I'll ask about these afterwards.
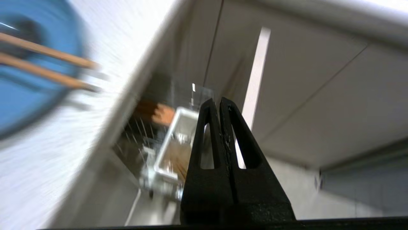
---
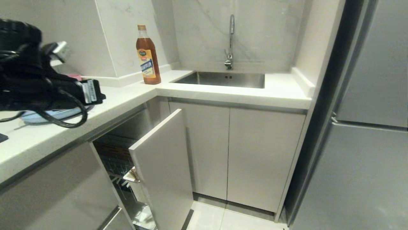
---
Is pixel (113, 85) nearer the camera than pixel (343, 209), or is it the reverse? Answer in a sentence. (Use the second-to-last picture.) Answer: Between pixel (113, 85) and pixel (343, 209), the one that comes first in depth is pixel (113, 85).
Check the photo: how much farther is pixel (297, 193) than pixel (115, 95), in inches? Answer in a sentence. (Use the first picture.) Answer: The distance from the camera to pixel (297, 193) minus the distance to pixel (115, 95) comes out to 33.8 inches.
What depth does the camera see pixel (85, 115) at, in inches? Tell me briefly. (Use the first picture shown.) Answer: Pixel (85, 115) lies at roughly 7.6 inches from the camera.
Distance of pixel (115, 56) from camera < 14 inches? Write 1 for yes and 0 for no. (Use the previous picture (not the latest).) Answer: 1
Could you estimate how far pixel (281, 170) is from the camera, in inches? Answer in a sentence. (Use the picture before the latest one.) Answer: Seen from the camera, pixel (281, 170) lies at a depth of 42.9 inches.
